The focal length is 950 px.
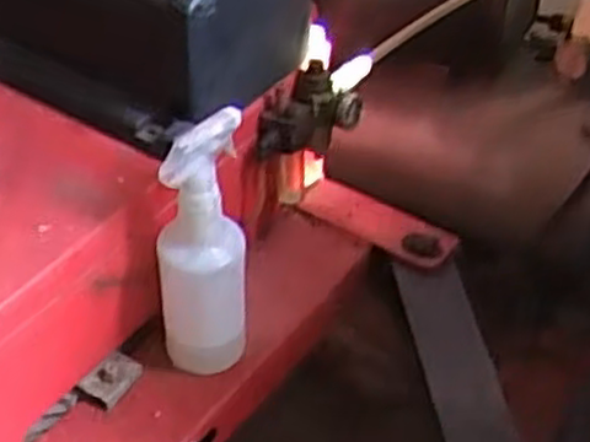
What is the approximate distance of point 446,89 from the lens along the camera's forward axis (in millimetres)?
1460

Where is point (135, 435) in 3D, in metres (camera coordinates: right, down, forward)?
(-0.164, 0.221, 0.965)

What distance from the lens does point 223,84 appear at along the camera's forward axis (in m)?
1.021

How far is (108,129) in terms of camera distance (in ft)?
3.284

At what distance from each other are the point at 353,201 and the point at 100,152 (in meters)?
0.388

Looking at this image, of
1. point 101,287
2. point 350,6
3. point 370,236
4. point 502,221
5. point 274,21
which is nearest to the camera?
point 101,287

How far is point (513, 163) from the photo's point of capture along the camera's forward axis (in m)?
1.488

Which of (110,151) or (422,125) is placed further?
(422,125)

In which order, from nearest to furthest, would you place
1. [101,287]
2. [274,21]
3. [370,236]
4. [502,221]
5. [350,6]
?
[101,287] → [274,21] → [370,236] → [350,6] → [502,221]

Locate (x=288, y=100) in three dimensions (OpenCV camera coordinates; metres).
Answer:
(-0.008, -0.140, 1.110)

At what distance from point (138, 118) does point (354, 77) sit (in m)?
0.353

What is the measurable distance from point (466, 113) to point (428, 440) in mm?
513

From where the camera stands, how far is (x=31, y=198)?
88.6 centimetres

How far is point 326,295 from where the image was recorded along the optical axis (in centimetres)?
111.8

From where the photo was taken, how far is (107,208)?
37.18 inches

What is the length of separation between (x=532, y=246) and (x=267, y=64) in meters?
0.646

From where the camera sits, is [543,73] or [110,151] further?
[543,73]

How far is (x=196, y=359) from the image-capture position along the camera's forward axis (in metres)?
1.030

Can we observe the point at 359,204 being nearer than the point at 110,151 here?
No

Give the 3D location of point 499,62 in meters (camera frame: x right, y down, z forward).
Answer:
(0.302, -0.236, 1.453)

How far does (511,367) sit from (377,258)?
50.1 cm

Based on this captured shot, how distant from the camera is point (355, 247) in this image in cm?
119.4

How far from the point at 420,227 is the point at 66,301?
0.495m
